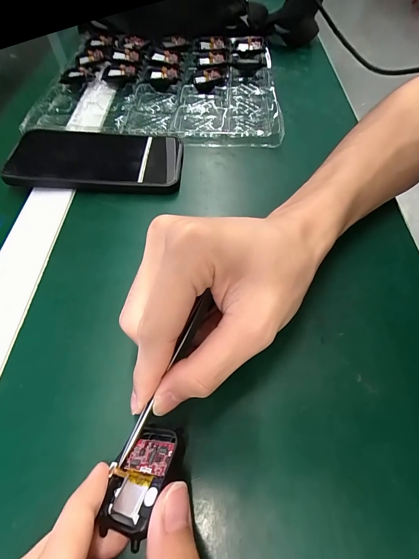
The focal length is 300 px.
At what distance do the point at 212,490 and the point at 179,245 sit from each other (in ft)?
0.418

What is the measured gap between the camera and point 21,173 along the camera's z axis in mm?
266

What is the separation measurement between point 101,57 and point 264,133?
0.270 metres

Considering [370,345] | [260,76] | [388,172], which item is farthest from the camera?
[260,76]

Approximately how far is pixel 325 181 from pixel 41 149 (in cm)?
26.3

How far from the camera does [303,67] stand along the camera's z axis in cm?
44.0

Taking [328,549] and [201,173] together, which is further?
[201,173]

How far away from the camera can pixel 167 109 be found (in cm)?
35.6

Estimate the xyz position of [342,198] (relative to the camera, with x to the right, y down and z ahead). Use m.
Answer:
(0.090, -0.055, 0.199)

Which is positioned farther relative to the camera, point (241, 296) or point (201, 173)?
point (201, 173)

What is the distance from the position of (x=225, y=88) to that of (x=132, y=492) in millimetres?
419

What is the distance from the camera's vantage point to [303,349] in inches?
7.72

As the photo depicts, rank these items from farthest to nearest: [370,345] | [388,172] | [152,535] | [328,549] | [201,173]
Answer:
[201,173], [388,172], [370,345], [328,549], [152,535]

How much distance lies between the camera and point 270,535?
0.144 meters

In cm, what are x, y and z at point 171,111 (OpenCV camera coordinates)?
(-4.5, -20.0, 35.2)

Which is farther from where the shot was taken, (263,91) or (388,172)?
(263,91)

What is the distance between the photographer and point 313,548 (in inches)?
5.58

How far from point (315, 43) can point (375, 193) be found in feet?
1.246

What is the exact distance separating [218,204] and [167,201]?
1.96 inches

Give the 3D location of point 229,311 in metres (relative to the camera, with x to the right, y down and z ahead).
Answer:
(0.010, 0.016, 0.151)

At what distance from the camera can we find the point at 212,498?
152mm

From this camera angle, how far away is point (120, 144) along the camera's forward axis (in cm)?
30.1

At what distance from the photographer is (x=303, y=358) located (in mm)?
192
